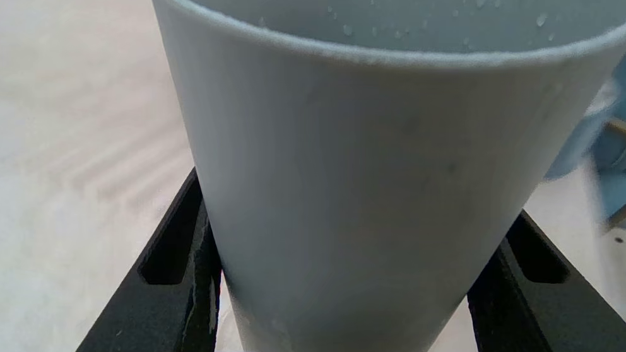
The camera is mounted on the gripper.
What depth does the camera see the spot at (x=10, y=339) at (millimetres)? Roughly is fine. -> 186 mm
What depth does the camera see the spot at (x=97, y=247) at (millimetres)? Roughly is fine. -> 231 mm
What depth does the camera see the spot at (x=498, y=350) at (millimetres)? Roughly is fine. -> 87 mm
